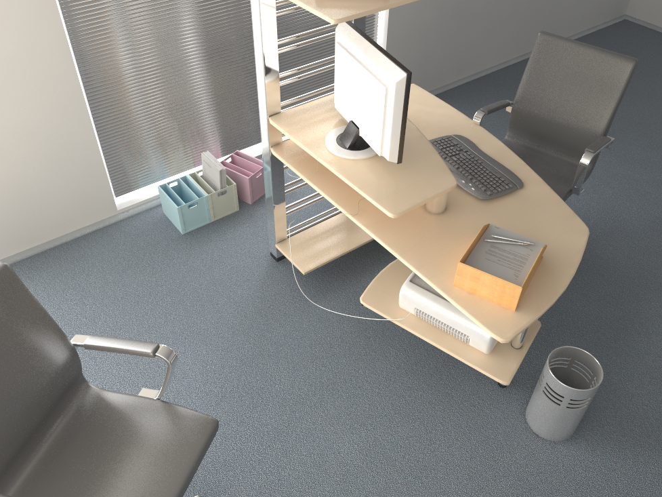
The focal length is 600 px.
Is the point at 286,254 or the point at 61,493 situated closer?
the point at 61,493

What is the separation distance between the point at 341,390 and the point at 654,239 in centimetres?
208

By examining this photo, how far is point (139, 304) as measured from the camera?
301 cm

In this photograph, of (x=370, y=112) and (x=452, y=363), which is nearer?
(x=370, y=112)

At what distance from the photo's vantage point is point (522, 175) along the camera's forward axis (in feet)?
8.56

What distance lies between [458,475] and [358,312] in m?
0.92

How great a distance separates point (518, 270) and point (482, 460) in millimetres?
850

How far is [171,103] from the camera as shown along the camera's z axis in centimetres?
337

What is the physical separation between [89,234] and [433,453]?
2.21 meters

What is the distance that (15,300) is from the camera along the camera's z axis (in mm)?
1751

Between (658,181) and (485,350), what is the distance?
2205 millimetres

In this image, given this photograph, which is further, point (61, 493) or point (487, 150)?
point (487, 150)

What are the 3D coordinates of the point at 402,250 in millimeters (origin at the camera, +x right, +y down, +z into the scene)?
(266, 8, 2248)

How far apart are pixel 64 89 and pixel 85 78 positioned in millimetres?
143

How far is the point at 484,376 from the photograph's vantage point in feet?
8.90

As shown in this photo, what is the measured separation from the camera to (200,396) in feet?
8.60

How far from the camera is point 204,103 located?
138 inches

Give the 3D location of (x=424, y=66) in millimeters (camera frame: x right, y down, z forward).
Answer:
(686, -1332, 4404)

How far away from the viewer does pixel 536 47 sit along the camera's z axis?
2.98 meters

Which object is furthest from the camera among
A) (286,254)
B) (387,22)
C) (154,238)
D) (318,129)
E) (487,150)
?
(387,22)

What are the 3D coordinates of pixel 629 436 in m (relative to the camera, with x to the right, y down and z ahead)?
(1.24, 0.79, 2.50)

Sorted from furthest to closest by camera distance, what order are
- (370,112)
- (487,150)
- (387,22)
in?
(387,22), (487,150), (370,112)

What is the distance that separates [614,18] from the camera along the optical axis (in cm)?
569
